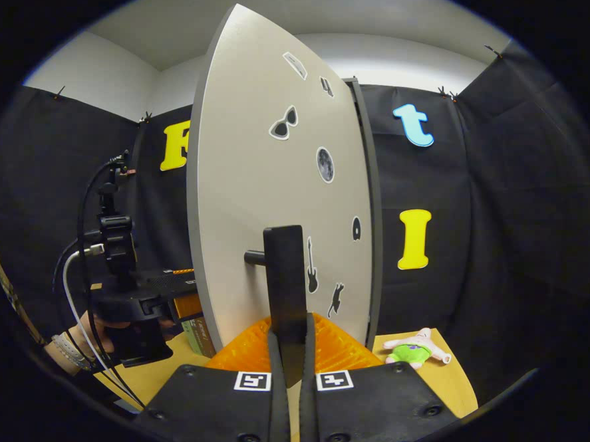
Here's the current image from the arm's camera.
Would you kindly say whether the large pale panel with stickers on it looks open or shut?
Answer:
It looks open, swung out towards the camera.
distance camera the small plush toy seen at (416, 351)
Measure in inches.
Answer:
Looking through the camera, the small plush toy seen at (416, 351) is about 4.8 inches away.
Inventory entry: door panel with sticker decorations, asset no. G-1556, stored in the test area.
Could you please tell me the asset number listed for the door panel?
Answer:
The asset number listed for the door panel is G-1556.
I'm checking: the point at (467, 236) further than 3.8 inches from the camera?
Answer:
Yes
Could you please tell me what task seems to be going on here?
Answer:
Moving a door by its handle
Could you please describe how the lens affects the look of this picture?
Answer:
The wide-angle lens bends straight lines and leaves the corners of the picture dark.
